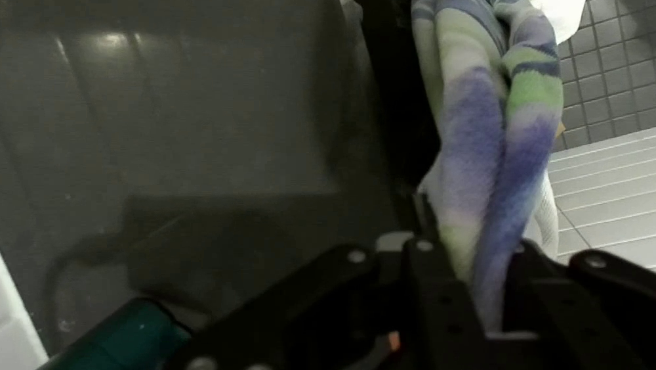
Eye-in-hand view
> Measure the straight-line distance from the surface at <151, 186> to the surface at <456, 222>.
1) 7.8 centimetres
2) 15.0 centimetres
2
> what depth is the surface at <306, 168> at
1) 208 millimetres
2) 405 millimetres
1
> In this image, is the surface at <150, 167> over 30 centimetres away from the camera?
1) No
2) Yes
1
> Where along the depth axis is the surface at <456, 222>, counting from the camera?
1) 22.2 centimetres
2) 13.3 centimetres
2
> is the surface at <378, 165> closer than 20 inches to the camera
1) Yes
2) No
1
